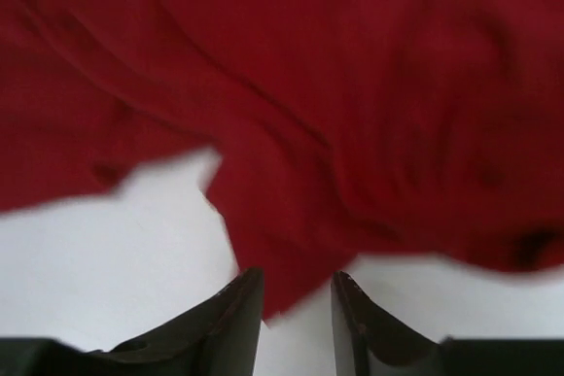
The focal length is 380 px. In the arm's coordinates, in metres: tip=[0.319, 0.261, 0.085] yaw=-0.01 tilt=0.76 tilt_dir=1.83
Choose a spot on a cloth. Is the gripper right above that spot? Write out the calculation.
Cloth: pixel (450, 128)
Going straight down, the gripper lands at: (326, 252)
Offset right in the image ~ 0.060 m
Offset up in the image ~ 0.065 m
Image right, in the arm's axes = (cos(yaw), sin(yaw)) = (cos(-0.01), sin(-0.01)) = (1.000, -0.010)
Image up, in the arm's axes = (-sin(yaw), cos(yaw)) = (0.010, 1.000)
Move = offset right * image right + offset up * image up = 0.060 * (1.000, -0.010) + 0.065 * (0.010, 1.000) = (0.061, 0.064) m
New position = tip + move = (0.319, 0.261) + (0.061, 0.064) = (0.380, 0.325) m
Distance to move = sqrt(0.061**2 + 0.064**2) = 0.088 m
Lined up (within 0.02 m)? 0.088 >= 0.02, so no
